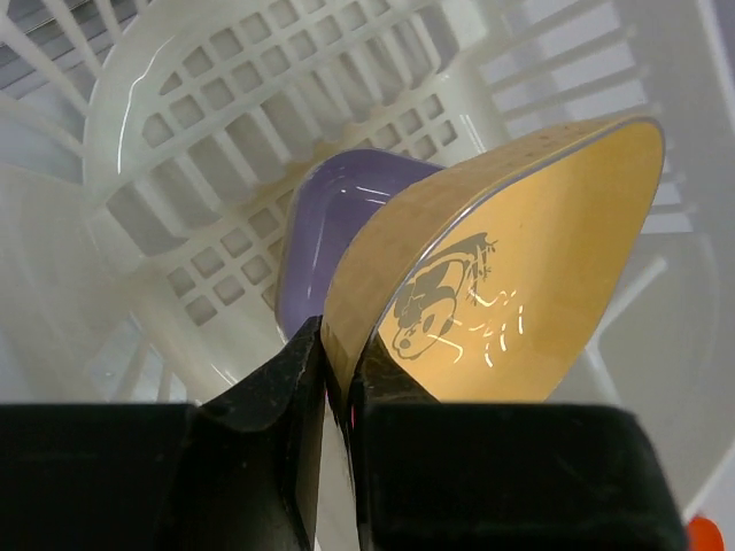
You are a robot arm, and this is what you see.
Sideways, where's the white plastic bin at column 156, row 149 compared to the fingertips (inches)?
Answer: 4.5 to the left
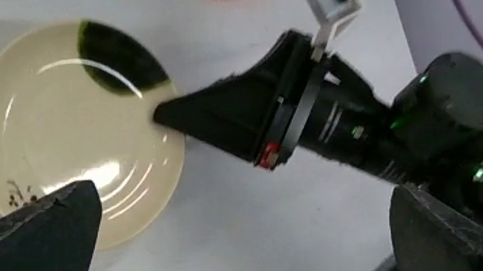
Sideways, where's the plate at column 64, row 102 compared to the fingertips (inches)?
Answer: 5.0 to the left
